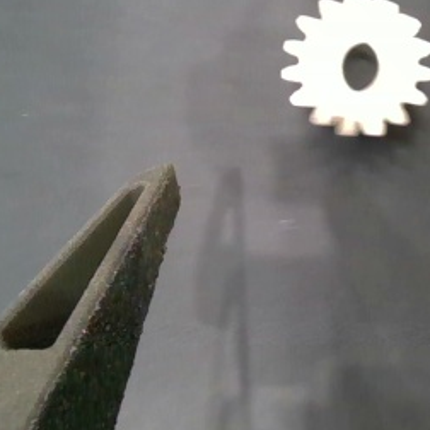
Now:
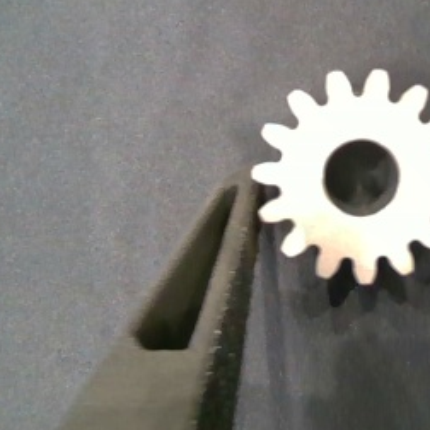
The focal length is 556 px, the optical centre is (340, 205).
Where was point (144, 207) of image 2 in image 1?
[257, 83]
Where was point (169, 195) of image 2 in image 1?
[276, 76]
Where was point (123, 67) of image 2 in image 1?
out of view
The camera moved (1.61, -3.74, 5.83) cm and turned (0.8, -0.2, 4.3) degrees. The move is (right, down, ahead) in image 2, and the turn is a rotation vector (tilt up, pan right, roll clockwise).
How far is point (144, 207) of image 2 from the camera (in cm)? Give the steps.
Same point in image 1: (257, 83)
Lens distortion: small
Corrected for the turn = (257, 83) rotated by (-0.8, 0.2, -4.3) degrees = (251, 98)
Shift in y = 98 - 207 = -109 px
Pixels from centre = 98 - 205 = -107 px
Depth = (focal length * move down - pixels from centre * move ahead) / shift = (556 * (-3.74) - (-107) * 5.83) / (-109) = (-2079.44 - (-623.81)) / (-109) = -1455.63 / (-109) = 13.4 cm
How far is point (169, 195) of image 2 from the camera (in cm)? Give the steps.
Same point in image 1: (276, 76)
Lens distortion: small
Corrected for the turn = (276, 76) rotated by (-0.8, 0.2, -4.3) degrees = (269, 89)
Shift in y = 89 - 195 = -106 px
Pixels from centre = 89 - 205 = -116 px
Depth = (focal length * move down - pixels from centre * move ahead) / shift = (556 * (-3.74) - (-116) * 5.83) / (-106) = (-2079.44 - (-676.28)) / (-106) = -1403.16 / (-106) = 13.2 cm
